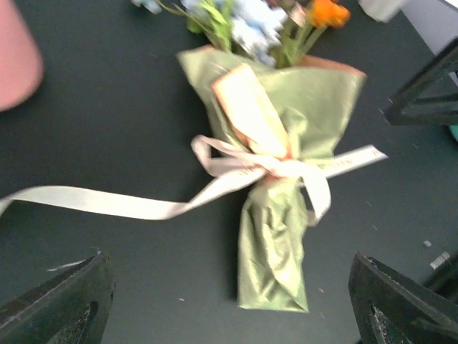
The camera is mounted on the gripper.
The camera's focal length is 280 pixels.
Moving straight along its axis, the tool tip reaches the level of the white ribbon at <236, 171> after 211 millimetres.
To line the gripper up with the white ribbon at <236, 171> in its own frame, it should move 4 millimetres to the right and 61 millimetres down.
